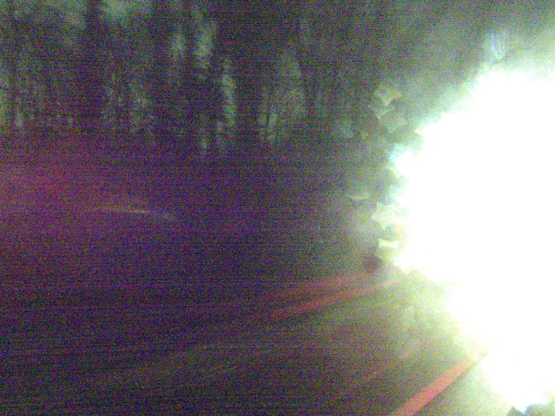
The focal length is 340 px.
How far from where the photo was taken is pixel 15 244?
4910 millimetres

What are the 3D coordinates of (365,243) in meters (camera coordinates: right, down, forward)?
(2.49, 0.97, 9.79)

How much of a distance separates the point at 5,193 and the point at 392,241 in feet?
34.2

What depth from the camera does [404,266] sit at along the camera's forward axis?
10.0 metres

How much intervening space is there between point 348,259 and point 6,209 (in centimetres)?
859

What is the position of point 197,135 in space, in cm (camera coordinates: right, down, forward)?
(-437, -381, 1874)

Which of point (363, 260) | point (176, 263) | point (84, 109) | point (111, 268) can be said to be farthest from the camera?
point (176, 263)

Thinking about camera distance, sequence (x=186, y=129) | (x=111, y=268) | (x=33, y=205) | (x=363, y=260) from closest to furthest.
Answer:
(x=33, y=205) → (x=111, y=268) → (x=363, y=260) → (x=186, y=129)

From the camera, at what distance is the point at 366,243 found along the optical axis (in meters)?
10.1

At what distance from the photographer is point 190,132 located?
18282 millimetres

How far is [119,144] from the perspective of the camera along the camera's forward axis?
5979 mm

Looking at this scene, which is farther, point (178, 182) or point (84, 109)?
point (178, 182)

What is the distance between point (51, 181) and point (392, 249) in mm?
8833

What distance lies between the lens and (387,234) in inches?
510

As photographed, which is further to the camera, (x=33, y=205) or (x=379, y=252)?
(x=379, y=252)

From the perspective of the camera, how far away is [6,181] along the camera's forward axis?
15.3 ft

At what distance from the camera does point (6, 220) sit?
15.8 ft

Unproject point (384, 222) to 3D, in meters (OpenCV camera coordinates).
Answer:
(4.40, 0.58, 14.20)

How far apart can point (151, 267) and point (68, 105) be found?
6.13m

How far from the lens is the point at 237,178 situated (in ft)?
24.1

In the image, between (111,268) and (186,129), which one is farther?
(186,129)

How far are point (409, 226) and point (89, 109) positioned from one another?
1155 cm

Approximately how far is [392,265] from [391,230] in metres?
1.84
